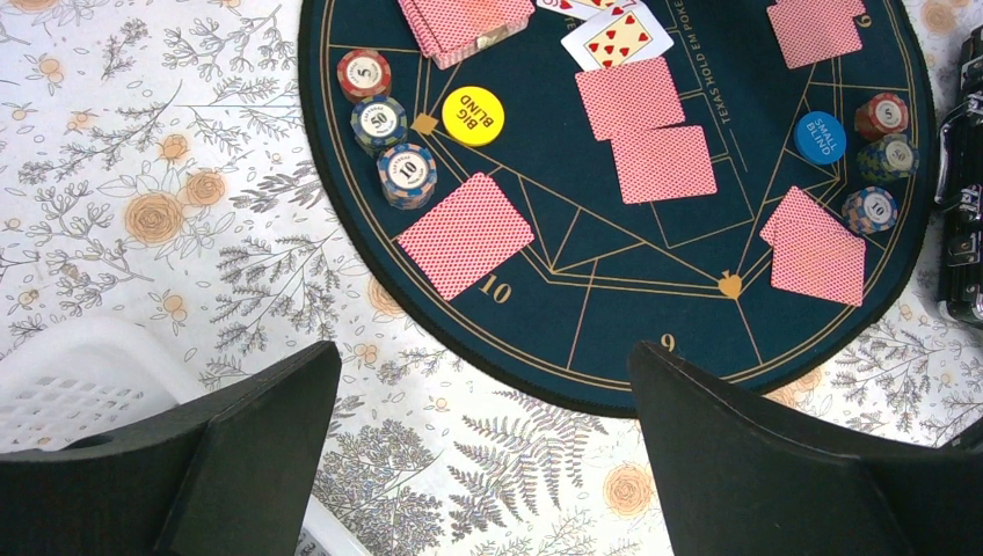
**Question:** Along the viewing direction, how far away is the gold-lined dark blue mat seen at (533, 174) in centimeters?
**Answer:** 40.8

**Question:** Determine the physical width of the yellow disc seen at (473, 116). I need it in centimeters.
**Answer:** 5.0

**Question:** How far is the blue disc seen at (821, 138) from where the picture was taken in centimeters?
**Answer:** 45.1

**Question:** distance from camera to the yellow disc seen at (473, 116) in centimeters?
**Answer:** 40.3

